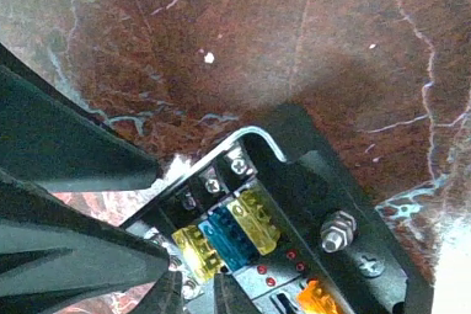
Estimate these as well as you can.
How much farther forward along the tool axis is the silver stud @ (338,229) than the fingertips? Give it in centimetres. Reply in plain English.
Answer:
The fingertips would come level with the silver stud @ (338,229) after a forward move of 0.9 centimetres.
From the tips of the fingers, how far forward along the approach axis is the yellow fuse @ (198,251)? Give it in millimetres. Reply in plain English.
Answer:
The along-axis distance from the fingertips to the yellow fuse @ (198,251) works out to 11 millimetres.
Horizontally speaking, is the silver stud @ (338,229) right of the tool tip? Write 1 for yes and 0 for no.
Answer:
1
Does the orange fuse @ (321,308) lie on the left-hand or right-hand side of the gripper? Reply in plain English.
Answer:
Compared with the jaws, the orange fuse @ (321,308) is off to the right.
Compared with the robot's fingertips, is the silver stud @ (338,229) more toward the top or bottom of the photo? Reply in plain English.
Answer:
The silver stud @ (338,229) is nearer the top of the photo than the robot's fingertips.
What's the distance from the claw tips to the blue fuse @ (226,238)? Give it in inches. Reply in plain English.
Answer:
From the end effector fingertips to the blue fuse @ (226,238) it is 0.8 inches.
